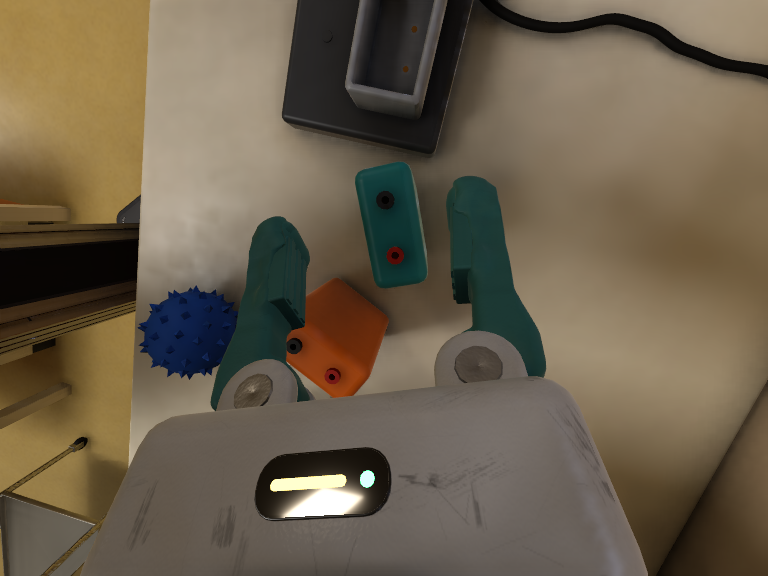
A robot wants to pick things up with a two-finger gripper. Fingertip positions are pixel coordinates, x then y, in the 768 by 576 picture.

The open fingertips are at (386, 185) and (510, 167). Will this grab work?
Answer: No

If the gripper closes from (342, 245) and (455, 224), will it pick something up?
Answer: Yes

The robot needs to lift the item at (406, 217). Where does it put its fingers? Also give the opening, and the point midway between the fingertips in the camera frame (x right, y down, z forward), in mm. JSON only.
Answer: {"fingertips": [[353, 234], [439, 217]], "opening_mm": 52, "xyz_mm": [7, -36, 191]}

